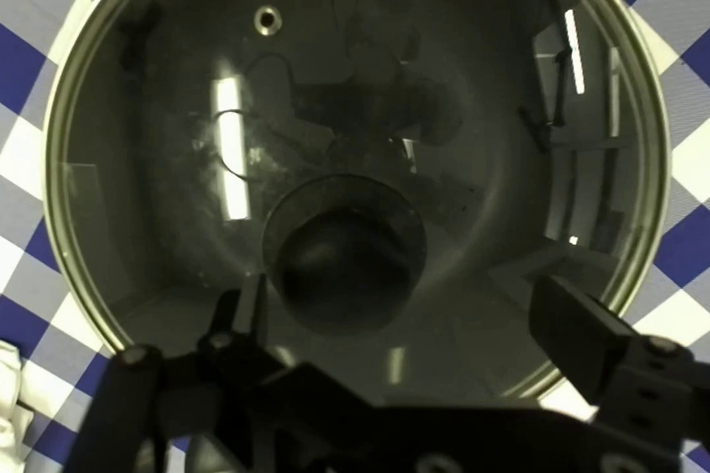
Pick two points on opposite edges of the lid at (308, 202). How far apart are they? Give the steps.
Actual size ≈ 24.3 cm
Edge pixels: (49, 202), (662, 202)
Apparent size = 662 − 49 = 613 px
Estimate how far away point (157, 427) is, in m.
0.097
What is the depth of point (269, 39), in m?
0.266
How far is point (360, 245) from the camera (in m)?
0.150
